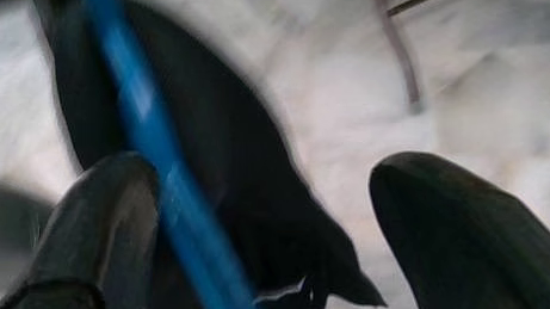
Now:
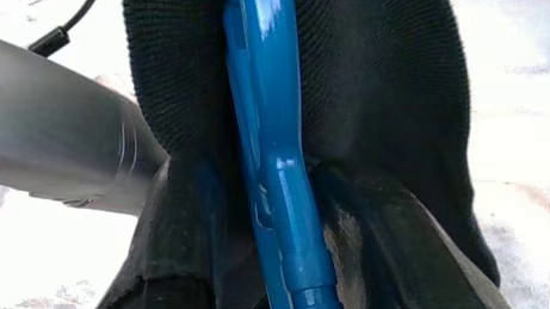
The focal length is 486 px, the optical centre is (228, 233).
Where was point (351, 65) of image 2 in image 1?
[188, 149]
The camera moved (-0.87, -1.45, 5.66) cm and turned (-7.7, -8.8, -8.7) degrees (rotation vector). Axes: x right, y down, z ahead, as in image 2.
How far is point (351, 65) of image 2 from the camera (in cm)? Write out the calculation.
In image 1: (188, 149)
Lens distortion: small
Corrected for the turn = (188, 149) rotated by (7.7, 8.8, 8.7) degrees = (281, 80)
Disparity in x = 281 - 351 = -70 px
Pixels from centre = 281 - 228 = 53 px
Depth = (focal length × move right - pixels from centre × move ahead) / disparity = (486 × (-0.87) - 53 × 5.66) / (-70) = (-422.82 - 299.98) / (-70) = -722.8 / (-70) = 10.3 cm
